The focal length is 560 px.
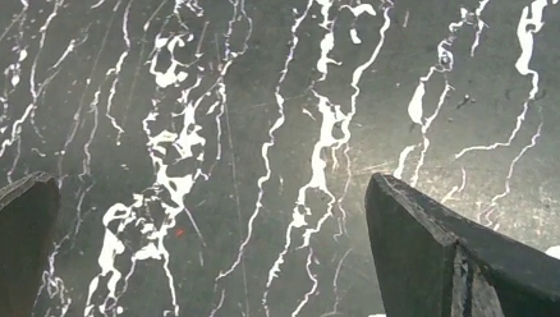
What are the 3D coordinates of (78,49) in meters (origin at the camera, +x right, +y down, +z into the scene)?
(-0.163, -0.088, 0.432)

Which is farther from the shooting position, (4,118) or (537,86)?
(4,118)

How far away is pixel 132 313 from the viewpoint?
38.9cm

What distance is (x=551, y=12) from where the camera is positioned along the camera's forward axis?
36.5cm

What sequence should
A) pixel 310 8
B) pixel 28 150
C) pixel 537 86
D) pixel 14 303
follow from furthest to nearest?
1. pixel 28 150
2. pixel 310 8
3. pixel 537 86
4. pixel 14 303

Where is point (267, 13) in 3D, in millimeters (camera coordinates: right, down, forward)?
(-10, -107, 404)

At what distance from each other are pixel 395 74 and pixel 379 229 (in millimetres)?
256

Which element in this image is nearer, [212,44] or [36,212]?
[36,212]

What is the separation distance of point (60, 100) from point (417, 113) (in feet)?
0.889

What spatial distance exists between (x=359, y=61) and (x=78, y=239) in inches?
9.52

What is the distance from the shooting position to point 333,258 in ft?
1.209

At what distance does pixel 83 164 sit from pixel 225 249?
13.0cm

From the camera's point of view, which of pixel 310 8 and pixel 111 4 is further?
pixel 111 4

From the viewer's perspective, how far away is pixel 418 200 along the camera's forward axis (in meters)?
0.122

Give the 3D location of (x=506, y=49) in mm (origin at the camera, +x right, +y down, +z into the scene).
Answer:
(147, -71, 367)

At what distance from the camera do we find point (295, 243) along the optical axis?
0.375m

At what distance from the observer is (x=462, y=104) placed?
367mm

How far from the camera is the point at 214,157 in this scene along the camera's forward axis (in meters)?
0.395

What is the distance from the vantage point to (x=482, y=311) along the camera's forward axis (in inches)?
3.35

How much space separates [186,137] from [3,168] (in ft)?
0.515

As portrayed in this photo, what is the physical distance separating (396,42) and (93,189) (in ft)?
0.801

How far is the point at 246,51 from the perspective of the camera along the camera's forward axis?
403mm

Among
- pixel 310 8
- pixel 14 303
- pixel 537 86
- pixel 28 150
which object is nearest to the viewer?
pixel 14 303
